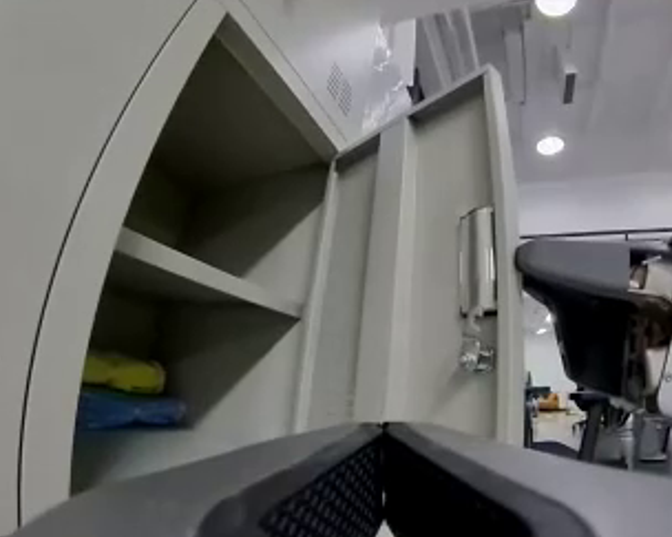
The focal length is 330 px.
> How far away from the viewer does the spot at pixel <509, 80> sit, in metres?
4.360 m
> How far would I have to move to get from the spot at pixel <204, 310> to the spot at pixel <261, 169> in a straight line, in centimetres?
26.4 cm
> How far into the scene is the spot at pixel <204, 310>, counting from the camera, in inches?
22.5 in
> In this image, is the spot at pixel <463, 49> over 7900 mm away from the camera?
no
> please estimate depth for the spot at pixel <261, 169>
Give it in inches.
22.1 in
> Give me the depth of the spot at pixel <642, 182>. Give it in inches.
194.2 in
